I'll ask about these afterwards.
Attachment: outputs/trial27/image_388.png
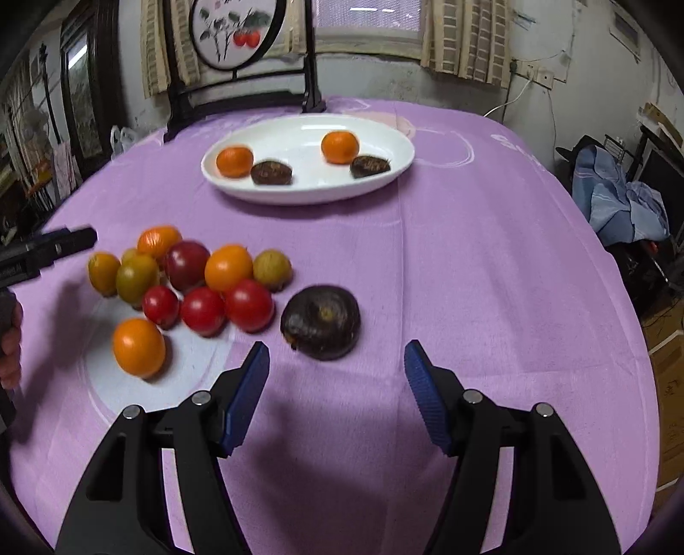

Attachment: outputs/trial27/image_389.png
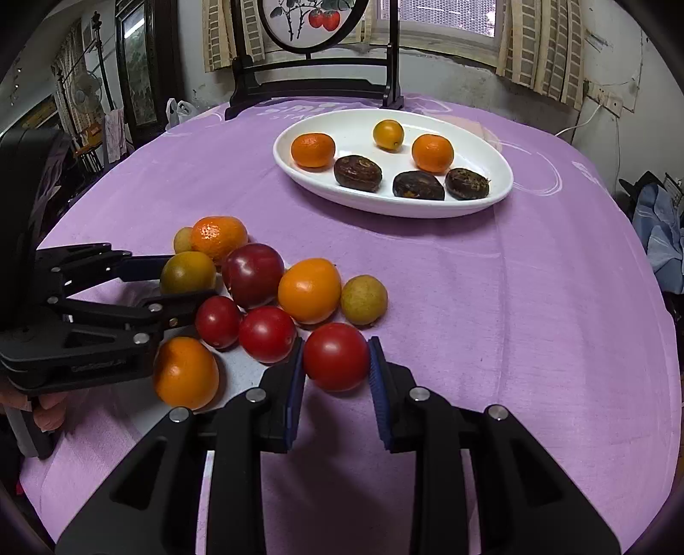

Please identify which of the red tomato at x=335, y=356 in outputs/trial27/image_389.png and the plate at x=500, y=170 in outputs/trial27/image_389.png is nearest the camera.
the red tomato
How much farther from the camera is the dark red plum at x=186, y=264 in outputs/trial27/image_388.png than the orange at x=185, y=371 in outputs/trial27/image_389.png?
5.7 cm
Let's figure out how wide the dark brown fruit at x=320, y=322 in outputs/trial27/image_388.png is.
about 4.4 cm
